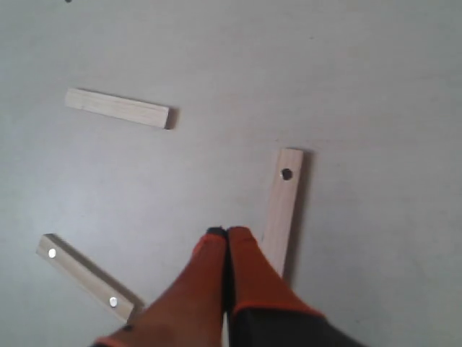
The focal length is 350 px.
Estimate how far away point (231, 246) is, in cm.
10.0
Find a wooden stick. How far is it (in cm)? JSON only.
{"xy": [275, 241], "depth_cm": 25.1}
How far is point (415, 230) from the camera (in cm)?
22.0
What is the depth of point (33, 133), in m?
0.353
